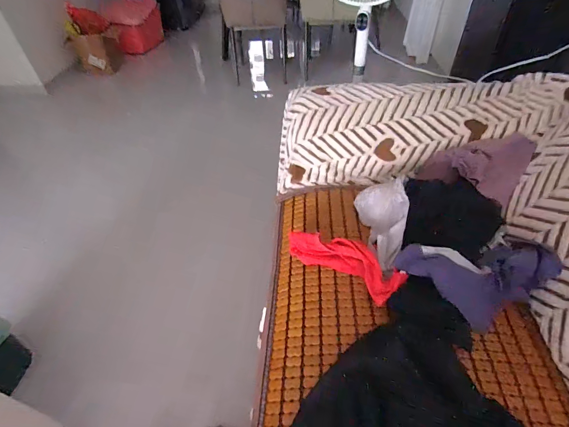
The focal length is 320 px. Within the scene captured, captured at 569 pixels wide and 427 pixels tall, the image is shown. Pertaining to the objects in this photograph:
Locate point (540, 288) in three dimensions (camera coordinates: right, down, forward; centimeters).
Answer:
(50.5, 14.7, 63.3)

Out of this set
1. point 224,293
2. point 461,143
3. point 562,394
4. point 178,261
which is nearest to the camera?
point 562,394

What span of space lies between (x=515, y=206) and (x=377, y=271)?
399 mm

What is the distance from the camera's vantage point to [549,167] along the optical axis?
0.720m

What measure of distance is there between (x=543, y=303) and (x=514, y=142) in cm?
37.8

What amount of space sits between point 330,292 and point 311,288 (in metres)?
0.040

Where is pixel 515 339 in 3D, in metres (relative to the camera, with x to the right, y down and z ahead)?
(0.431, 0.235, 0.599)

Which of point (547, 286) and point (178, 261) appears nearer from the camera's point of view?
point (547, 286)

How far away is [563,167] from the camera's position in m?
0.689

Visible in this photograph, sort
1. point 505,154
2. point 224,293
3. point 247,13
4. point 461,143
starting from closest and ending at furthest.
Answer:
point 505,154
point 461,143
point 224,293
point 247,13

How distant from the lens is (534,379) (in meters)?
0.556

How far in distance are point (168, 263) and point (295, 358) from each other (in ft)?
5.566

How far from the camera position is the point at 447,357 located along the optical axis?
55.1 cm

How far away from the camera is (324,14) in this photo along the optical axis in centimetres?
236.4

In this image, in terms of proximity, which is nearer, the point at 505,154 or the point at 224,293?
the point at 505,154

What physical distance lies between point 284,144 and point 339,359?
0.640m

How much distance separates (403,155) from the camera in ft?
2.916

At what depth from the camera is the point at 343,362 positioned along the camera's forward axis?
56.4 centimetres

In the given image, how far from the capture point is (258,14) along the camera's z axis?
240.3cm

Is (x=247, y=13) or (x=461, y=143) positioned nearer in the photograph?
(x=461, y=143)

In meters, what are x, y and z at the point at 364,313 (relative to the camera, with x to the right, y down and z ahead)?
(0.156, 0.195, 0.625)

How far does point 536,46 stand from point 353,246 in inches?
53.78

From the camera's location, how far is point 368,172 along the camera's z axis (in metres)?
0.919
